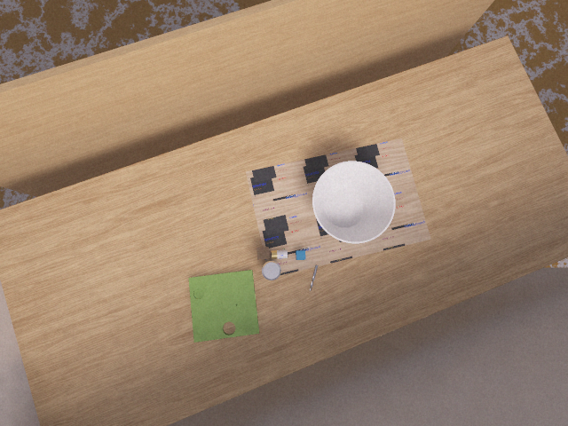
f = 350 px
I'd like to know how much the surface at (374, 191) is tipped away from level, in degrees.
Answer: 68
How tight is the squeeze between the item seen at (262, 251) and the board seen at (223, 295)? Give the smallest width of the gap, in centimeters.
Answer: 3.4
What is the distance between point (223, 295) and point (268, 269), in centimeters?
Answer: 19.7
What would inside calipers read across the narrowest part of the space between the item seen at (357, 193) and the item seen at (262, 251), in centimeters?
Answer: 17.7
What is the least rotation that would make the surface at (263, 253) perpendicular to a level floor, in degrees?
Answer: 90
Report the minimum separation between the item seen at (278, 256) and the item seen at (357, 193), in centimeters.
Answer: 14.2
